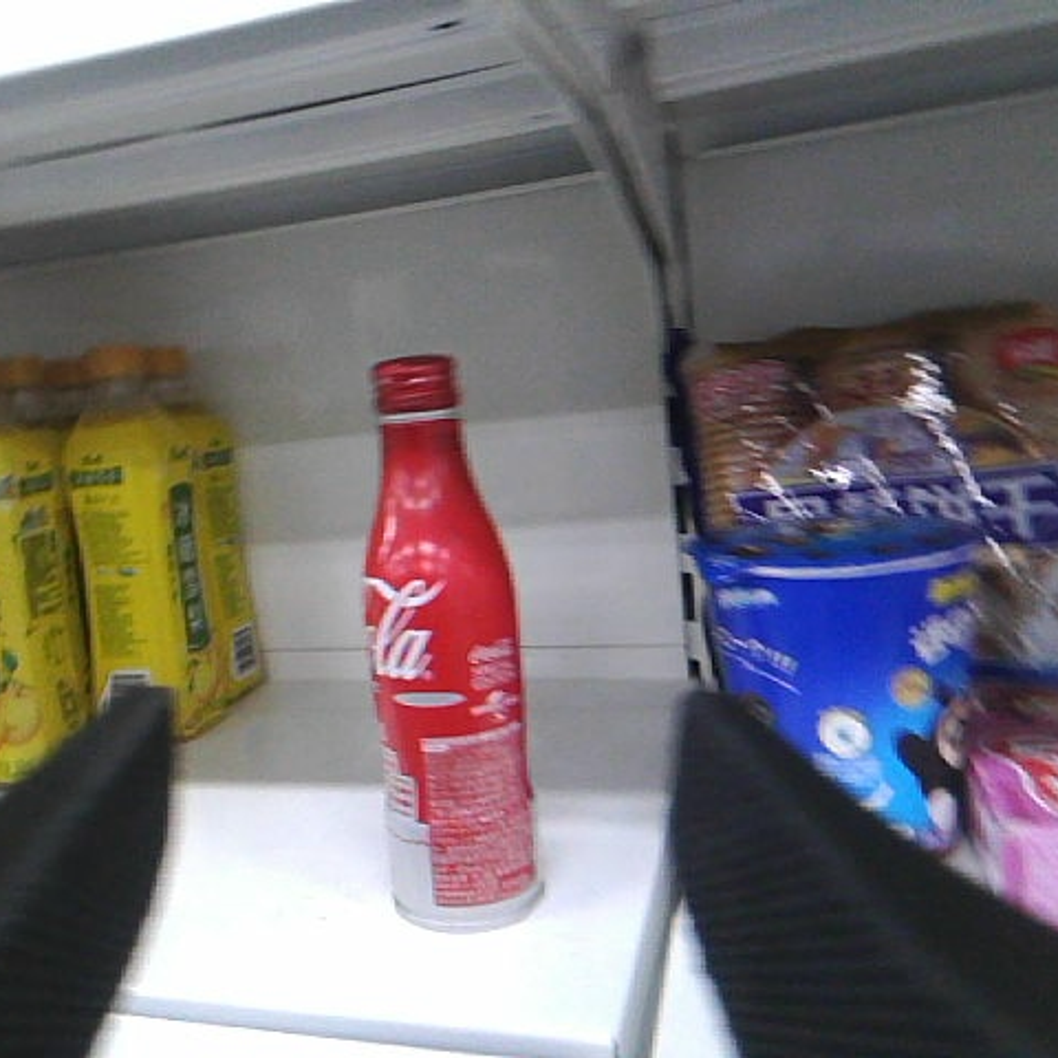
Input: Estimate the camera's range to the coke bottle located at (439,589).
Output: about 34.8 centimeters
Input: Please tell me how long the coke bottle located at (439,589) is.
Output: about 18.8 centimeters
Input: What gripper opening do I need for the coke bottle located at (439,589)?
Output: about 4.8 centimeters
